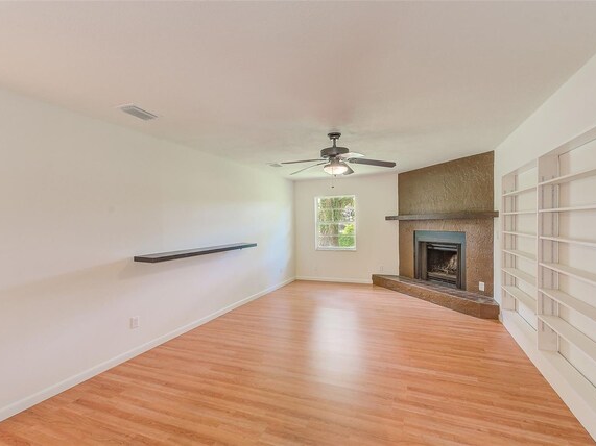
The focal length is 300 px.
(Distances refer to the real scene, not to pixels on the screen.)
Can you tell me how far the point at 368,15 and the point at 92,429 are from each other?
120 inches

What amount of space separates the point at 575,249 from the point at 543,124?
111 centimetres

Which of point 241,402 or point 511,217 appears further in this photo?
point 511,217

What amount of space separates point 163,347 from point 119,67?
2.85 m

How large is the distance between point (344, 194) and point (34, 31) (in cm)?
563

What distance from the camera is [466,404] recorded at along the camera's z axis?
2156mm

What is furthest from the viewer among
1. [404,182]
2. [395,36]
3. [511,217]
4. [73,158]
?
[404,182]

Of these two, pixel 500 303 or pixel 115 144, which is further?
pixel 500 303

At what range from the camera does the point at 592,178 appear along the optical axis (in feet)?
6.44

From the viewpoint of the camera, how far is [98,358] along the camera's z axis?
9.39 ft

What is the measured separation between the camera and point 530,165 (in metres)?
2.90

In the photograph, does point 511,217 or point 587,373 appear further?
point 511,217

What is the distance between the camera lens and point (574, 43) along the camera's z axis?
162 cm

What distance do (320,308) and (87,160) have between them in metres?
3.55

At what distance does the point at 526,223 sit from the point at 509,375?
1.65 meters

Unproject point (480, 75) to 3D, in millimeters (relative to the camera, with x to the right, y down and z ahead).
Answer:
(1256, -1013, 1984)

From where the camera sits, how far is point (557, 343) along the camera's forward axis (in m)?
2.49

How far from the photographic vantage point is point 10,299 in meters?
2.28

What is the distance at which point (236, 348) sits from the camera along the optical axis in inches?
130

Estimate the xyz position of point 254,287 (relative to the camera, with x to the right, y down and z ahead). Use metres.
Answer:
(-0.78, 1.16, 5.38)

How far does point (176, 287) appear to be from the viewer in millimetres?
3739

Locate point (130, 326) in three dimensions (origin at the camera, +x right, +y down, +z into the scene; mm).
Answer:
(-1740, 1086, 3167)

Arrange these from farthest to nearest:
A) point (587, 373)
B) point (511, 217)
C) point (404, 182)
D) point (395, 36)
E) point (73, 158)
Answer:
point (404, 182), point (511, 217), point (73, 158), point (587, 373), point (395, 36)
